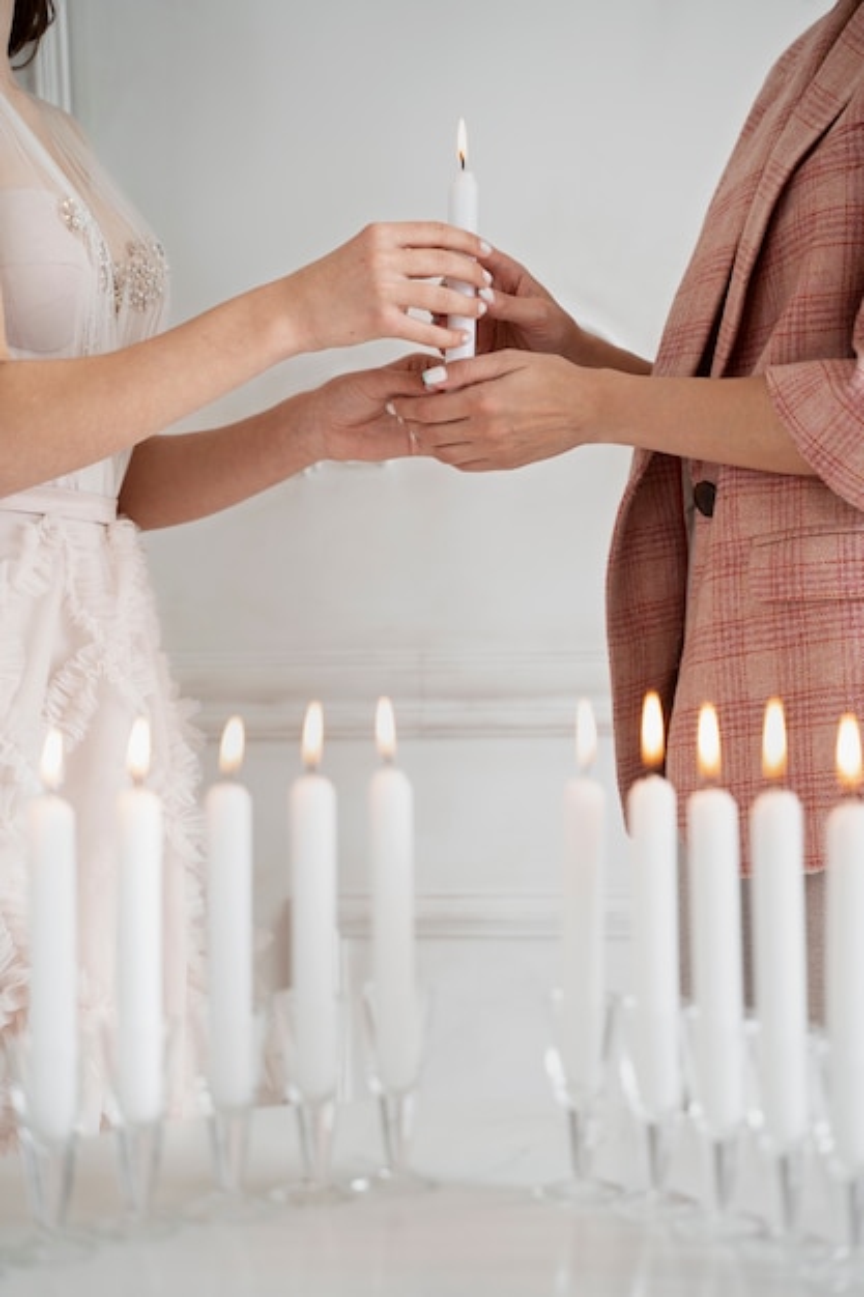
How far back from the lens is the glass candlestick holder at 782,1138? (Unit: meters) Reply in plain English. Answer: It's roughly 1.3 m from the lens.
